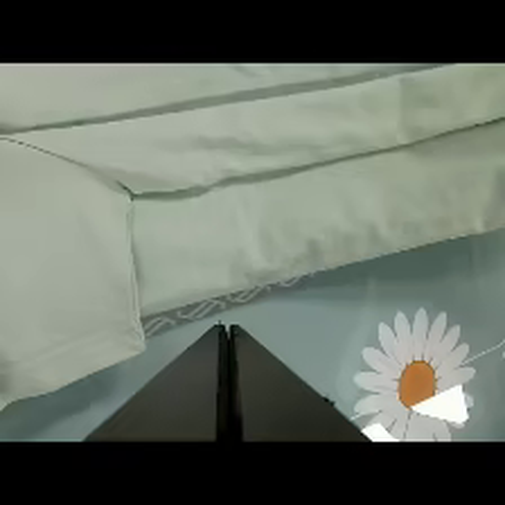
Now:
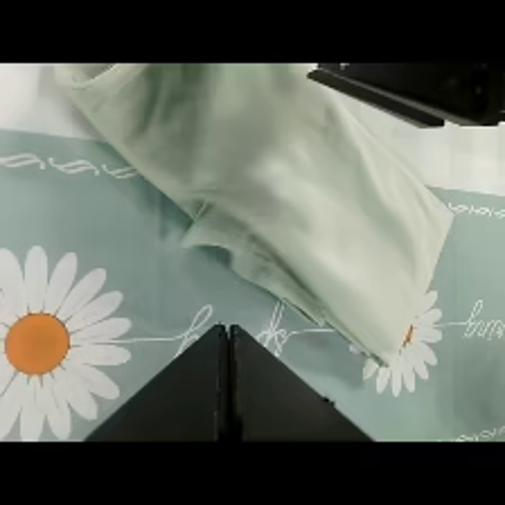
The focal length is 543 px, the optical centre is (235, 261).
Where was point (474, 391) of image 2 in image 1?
out of view
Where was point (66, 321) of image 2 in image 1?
out of view
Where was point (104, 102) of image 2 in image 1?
out of view
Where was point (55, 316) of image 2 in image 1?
out of view
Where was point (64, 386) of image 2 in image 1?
out of view
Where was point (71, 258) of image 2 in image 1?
out of view
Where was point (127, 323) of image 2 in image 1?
out of view
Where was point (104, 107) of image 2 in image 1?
out of view
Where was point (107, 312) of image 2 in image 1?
out of view
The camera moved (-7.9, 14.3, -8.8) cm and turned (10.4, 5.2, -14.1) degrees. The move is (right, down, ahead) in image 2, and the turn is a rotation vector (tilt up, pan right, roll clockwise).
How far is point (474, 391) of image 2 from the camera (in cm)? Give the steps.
Same point in image 1: out of view, so can't triangulate
Estimated depth ≈ 53.8 cm
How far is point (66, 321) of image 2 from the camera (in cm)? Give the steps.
Same point in image 1: out of view, so can't triangulate
Estimated depth ≈ 33.9 cm
